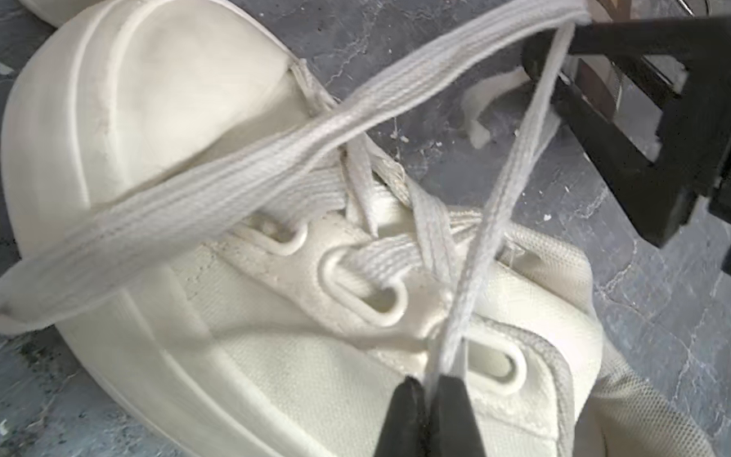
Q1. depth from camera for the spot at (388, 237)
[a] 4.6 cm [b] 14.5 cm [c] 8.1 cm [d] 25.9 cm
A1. [b] 14.5 cm

